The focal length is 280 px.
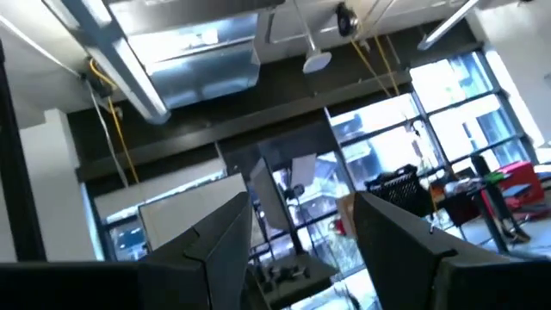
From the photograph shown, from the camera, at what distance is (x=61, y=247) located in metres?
2.873

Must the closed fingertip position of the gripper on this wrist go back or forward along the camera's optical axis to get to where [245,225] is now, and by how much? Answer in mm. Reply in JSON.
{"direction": "back", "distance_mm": 20}

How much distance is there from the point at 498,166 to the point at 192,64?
4613 millimetres

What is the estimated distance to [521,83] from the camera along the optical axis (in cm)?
420.1

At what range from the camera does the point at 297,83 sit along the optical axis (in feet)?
12.555

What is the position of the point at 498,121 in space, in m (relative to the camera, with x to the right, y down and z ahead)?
(3.473, -0.530, 4.413)

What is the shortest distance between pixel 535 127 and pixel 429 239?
556.5 centimetres

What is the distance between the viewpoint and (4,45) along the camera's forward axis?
2.220 metres

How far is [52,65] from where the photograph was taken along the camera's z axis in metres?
2.576

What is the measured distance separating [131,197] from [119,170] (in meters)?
0.352

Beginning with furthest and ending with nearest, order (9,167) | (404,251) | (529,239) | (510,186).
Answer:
1. (510,186)
2. (529,239)
3. (9,167)
4. (404,251)

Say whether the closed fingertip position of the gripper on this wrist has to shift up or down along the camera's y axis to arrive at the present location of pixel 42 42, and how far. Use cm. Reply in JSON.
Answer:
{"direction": "up", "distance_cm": 96.3}

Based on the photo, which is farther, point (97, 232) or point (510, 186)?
point (510, 186)

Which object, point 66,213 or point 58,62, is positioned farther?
point 66,213

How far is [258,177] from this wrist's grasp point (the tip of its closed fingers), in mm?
1259

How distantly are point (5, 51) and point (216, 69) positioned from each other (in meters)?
1.706

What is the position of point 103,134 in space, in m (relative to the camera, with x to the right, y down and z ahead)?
(-2.112, -0.242, 3.305)

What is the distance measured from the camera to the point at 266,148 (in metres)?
3.640

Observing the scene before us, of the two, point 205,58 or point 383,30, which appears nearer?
point 205,58

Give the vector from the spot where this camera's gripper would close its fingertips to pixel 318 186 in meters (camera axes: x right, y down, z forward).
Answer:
(0.488, 0.392, 3.566)

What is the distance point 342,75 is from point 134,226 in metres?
3.329

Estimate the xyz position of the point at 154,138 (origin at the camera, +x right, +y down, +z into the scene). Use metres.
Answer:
(-1.536, -0.205, 3.385)

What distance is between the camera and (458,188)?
105.78 inches

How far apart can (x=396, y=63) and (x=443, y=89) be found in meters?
0.917

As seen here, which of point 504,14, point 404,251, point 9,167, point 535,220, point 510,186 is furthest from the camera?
point 504,14

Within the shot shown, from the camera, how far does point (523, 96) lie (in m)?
4.203

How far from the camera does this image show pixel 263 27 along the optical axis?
10.167ft
